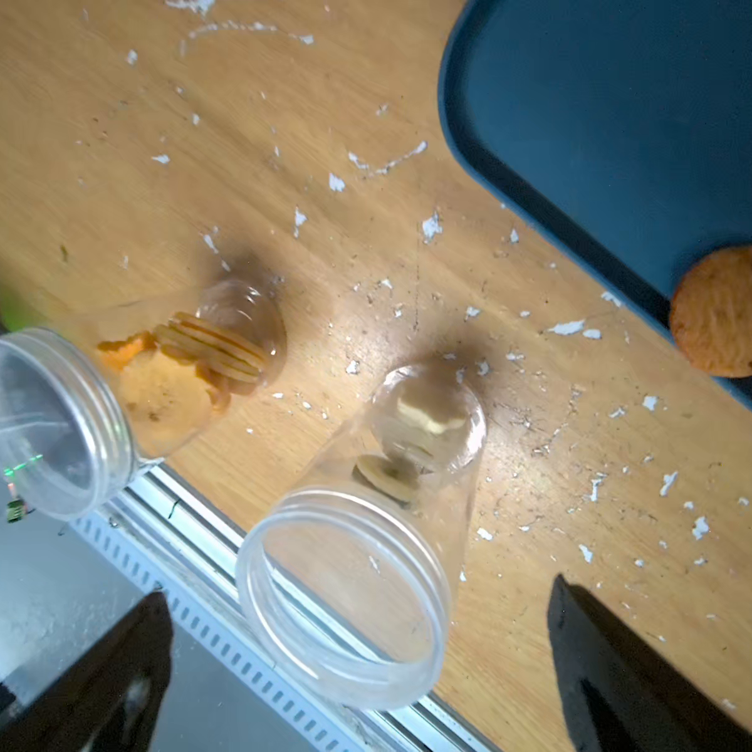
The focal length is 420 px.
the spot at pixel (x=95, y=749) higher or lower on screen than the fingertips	lower
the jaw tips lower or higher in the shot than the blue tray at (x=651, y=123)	lower
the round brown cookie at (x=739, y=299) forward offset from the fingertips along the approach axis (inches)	3.1
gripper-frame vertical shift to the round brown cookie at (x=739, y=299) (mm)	up 44
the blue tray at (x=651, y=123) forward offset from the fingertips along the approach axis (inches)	4.3
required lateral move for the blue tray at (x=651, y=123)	right
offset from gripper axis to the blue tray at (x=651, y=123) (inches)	right 4.1 and up 3.7
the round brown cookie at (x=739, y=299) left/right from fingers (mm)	right 132
